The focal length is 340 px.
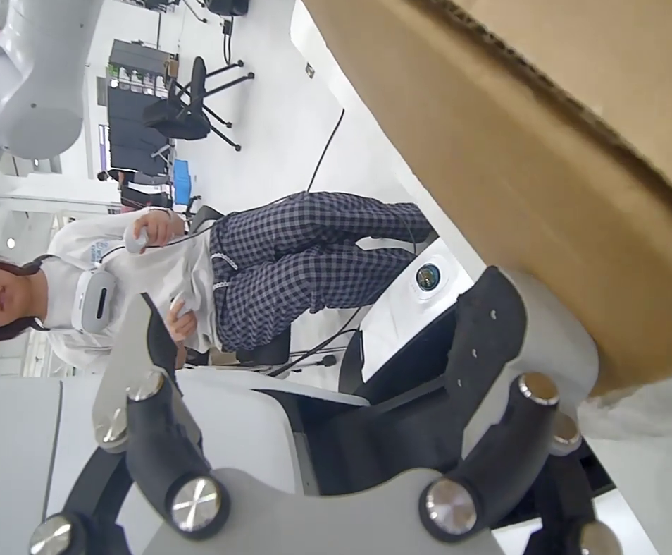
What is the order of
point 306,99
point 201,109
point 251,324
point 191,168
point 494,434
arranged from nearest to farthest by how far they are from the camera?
point 494,434 < point 251,324 < point 306,99 < point 201,109 < point 191,168

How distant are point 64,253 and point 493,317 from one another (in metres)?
1.113

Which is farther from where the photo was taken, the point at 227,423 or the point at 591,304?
the point at 227,423

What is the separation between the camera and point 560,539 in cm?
6.6

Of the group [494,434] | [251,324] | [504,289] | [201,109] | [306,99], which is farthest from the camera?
[201,109]

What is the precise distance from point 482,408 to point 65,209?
5737 mm

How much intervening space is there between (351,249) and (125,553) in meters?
0.764

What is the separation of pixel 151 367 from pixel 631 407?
0.212 m

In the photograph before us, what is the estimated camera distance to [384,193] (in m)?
1.282

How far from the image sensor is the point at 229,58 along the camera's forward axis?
9.780ft

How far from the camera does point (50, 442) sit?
0.211 meters

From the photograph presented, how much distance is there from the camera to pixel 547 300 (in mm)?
85

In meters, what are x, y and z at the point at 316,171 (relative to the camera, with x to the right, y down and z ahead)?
(-0.119, -0.537, 1.709)

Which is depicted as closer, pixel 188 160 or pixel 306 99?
pixel 306 99

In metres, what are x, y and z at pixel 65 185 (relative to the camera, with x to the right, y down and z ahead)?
(-3.715, -1.255, 4.427)

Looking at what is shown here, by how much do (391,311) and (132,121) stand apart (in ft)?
13.564

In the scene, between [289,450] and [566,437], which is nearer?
[566,437]

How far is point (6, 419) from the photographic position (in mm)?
207

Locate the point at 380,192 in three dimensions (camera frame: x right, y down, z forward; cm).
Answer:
(15.6, -32.2, 129.5)

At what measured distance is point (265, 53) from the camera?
236.4 centimetres

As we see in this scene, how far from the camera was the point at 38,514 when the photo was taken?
7.31 inches

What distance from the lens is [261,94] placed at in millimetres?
2398

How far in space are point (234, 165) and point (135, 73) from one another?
6.771 ft
